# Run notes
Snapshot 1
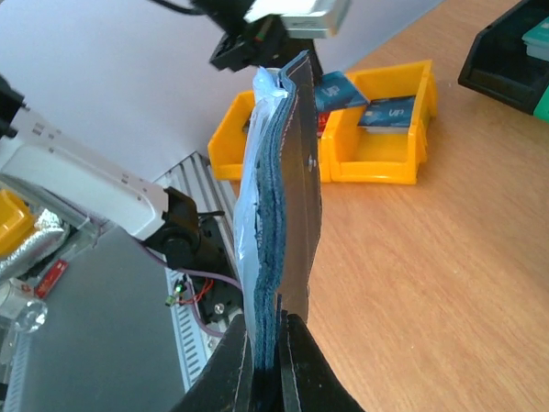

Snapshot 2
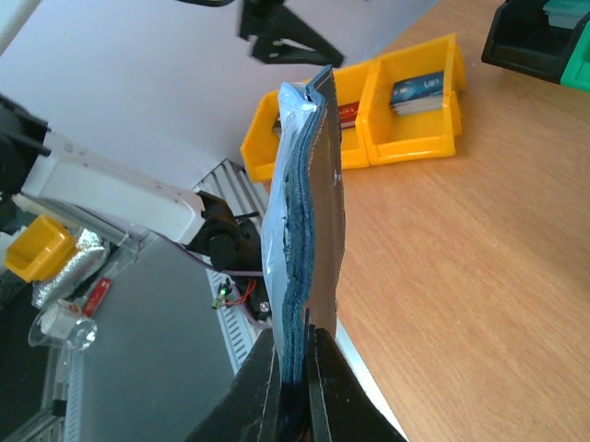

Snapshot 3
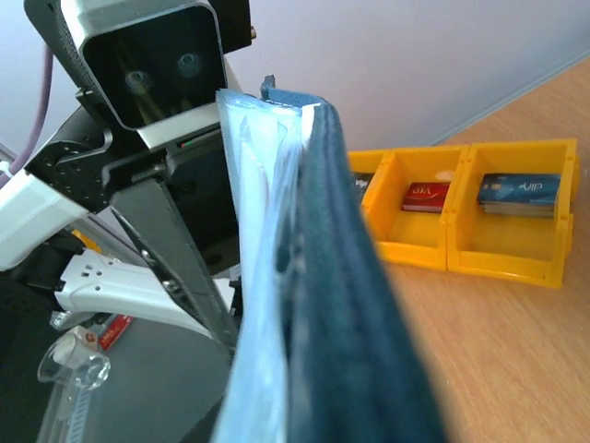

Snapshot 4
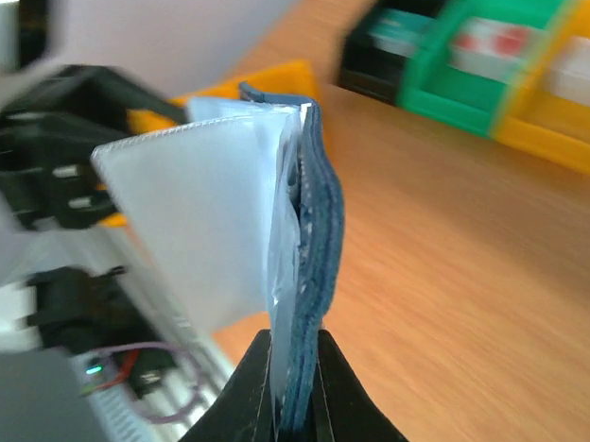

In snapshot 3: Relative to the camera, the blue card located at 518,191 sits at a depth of 19 inches.
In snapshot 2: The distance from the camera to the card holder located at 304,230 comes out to 3 inches.
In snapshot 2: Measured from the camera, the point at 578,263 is 14 inches away.
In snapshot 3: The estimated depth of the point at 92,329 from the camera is 32 inches.
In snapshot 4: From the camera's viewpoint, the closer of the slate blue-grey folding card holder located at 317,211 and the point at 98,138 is the slate blue-grey folding card holder located at 317,211.
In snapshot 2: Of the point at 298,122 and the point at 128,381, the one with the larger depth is the point at 128,381.
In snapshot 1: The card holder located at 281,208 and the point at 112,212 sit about 15 inches from each other.
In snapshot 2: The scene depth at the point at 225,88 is 28 inches.
